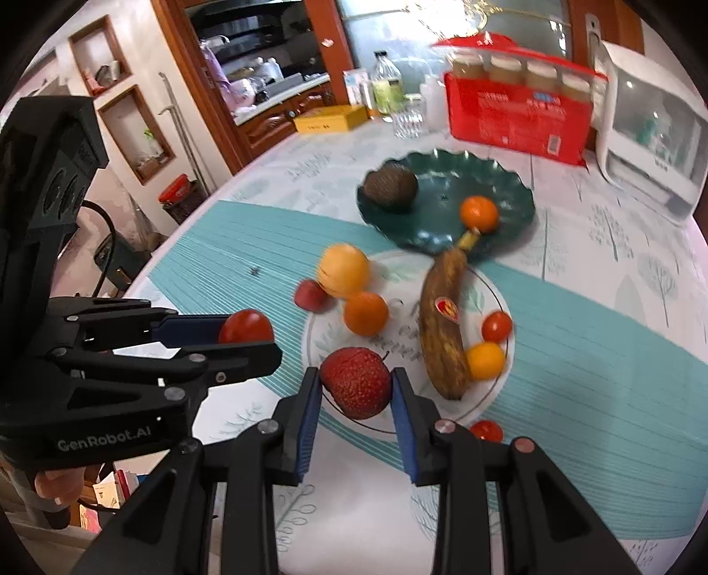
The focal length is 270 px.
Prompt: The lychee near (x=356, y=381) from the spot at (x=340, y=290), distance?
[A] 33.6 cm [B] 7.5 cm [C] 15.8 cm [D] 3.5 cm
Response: C

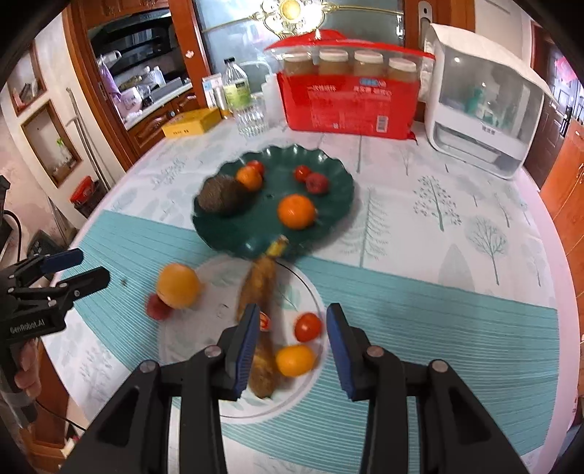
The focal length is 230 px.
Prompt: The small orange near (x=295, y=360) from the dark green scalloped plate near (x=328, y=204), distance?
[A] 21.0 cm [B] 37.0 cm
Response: A

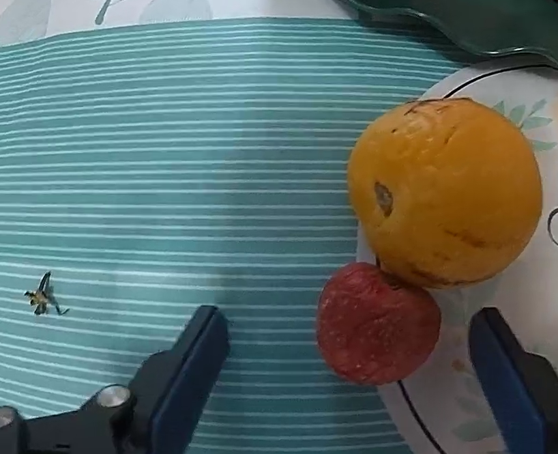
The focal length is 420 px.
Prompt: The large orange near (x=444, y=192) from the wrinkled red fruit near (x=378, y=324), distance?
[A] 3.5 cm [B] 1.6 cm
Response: A

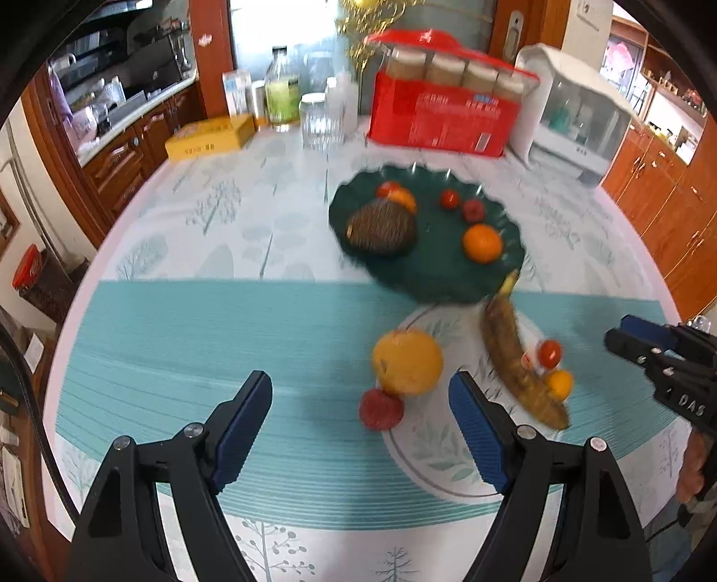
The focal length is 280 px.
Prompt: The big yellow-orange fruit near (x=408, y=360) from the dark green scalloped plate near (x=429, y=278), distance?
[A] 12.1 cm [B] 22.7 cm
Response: A

